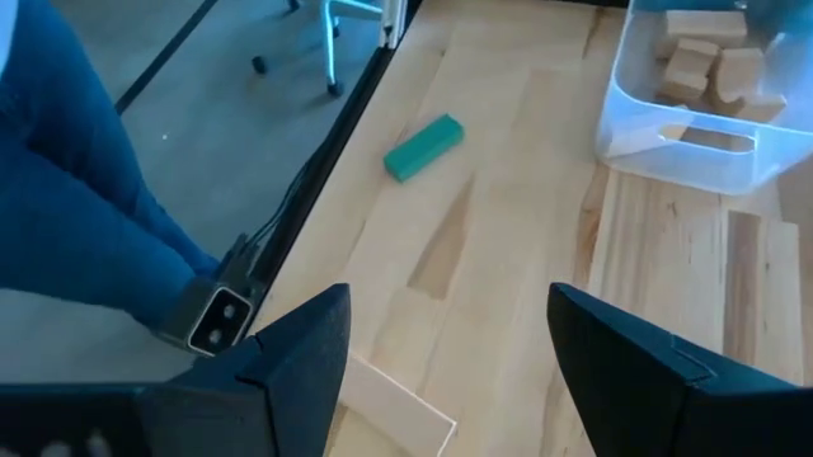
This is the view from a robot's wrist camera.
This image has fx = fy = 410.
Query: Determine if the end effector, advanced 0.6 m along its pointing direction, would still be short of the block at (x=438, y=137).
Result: no
